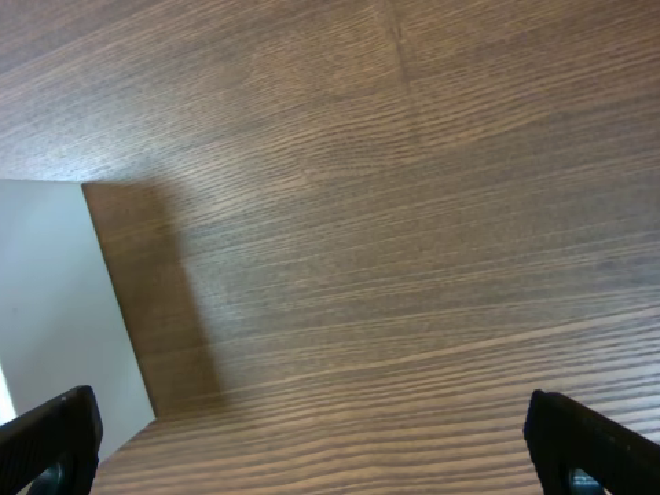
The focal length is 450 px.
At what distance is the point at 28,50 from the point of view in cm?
32.4

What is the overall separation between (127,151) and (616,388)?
0.353m

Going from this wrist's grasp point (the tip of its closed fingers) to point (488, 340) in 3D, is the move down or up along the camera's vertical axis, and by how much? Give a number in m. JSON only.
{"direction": "down", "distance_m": 0.023}

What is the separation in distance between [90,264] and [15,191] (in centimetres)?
6.7

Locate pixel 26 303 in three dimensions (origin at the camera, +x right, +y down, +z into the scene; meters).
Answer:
(-0.175, 0.032, 0.253)

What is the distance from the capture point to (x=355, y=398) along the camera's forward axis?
11.77 inches

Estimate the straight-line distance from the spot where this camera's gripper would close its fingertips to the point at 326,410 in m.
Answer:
0.223

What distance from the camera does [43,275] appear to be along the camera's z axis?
26.9cm

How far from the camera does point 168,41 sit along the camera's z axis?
30.0cm

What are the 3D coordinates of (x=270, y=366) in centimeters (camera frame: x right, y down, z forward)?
(-4.2, 8.2, 30.9)

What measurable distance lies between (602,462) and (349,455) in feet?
0.845

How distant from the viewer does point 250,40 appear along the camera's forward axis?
11.35 inches

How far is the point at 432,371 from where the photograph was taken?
286 mm

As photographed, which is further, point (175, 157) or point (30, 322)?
point (175, 157)

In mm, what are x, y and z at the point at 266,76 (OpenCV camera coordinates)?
(-42, -111, 289)

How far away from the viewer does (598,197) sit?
0.838ft

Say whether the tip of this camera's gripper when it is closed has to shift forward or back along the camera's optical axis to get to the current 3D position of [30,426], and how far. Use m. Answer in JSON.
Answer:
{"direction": "back", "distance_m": 0.023}

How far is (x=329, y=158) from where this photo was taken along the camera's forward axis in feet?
0.937

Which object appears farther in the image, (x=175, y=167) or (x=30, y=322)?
(x=175, y=167)

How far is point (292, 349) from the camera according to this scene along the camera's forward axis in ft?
0.999

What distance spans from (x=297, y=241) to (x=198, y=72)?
132mm

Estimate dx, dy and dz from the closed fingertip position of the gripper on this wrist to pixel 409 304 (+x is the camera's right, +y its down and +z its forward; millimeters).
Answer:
(51, 2, 190)

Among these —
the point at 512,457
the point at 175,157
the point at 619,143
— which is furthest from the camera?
the point at 175,157

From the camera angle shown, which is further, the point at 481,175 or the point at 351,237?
the point at 351,237

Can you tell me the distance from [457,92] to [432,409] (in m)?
0.198

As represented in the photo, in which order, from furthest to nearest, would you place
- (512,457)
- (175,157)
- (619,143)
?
(175,157) → (512,457) → (619,143)

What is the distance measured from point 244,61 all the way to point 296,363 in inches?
8.06
